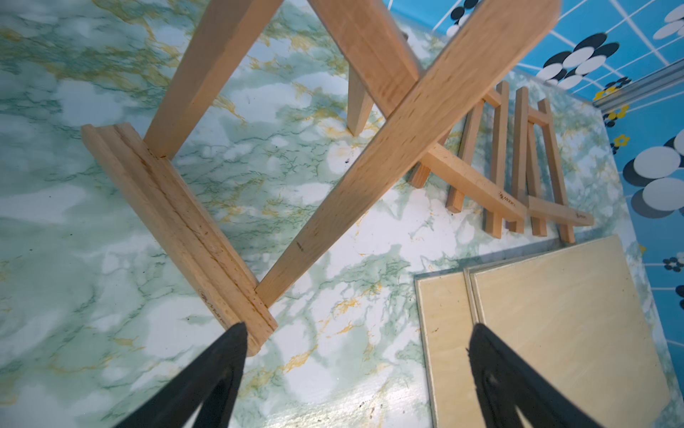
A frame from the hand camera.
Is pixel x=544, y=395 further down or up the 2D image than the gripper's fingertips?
Pixel x=544, y=395 is further down in the 2D image.
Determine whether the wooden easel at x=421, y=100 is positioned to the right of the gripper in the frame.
Yes.
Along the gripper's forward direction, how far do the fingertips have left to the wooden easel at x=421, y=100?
That'd be 26mm.
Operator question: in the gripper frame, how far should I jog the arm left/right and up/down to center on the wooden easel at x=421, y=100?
You'd move 23mm right and 80mm up.
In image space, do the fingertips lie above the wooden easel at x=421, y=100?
No.
